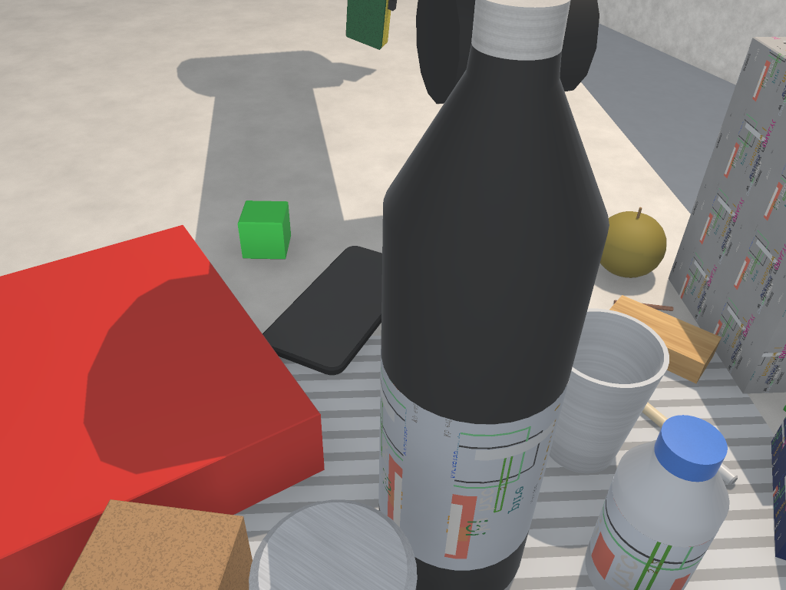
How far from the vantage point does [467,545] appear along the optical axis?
0.329m

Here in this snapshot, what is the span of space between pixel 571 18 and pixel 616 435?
1.061 ft

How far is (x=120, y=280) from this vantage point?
0.504 m

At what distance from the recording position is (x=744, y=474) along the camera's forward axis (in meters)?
0.445

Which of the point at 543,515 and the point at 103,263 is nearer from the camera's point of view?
the point at 543,515

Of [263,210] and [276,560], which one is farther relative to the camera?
[263,210]

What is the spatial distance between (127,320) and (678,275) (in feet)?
1.531

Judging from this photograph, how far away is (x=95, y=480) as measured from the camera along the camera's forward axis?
0.363 m

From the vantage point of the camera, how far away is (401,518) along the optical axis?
1.110 ft

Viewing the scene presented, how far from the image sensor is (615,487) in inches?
13.52

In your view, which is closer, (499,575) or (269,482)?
(499,575)

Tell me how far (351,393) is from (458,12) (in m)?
0.298

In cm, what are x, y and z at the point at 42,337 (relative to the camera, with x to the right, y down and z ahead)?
(-24.1, 2.9, 45.3)

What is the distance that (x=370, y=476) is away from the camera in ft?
1.433

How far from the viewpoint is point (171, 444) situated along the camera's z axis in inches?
15.10

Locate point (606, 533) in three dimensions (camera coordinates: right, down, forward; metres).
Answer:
(0.115, 0.129, 0.357)

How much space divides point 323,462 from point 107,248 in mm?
260
